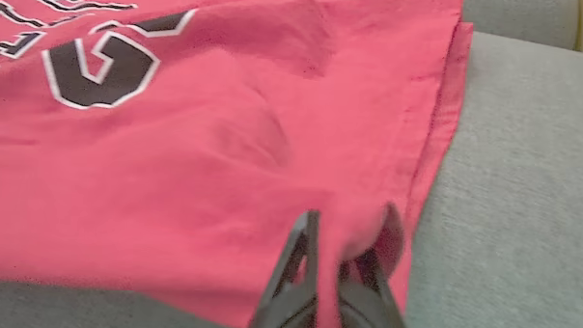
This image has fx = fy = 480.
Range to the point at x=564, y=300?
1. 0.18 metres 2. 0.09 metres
1.

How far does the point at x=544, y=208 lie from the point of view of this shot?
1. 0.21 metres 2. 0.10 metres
1.

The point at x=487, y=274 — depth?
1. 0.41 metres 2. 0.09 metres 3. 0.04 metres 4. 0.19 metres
4.

